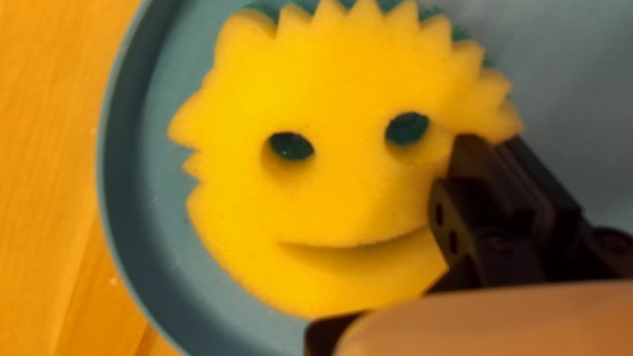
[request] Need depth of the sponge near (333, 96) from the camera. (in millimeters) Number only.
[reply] 149
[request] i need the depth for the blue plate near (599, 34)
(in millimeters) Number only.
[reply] 202
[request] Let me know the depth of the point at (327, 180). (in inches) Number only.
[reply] 6.2
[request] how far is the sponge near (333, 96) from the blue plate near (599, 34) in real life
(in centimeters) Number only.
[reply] 11.3
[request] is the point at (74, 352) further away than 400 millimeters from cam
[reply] no
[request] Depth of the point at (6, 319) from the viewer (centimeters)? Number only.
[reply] 22.4
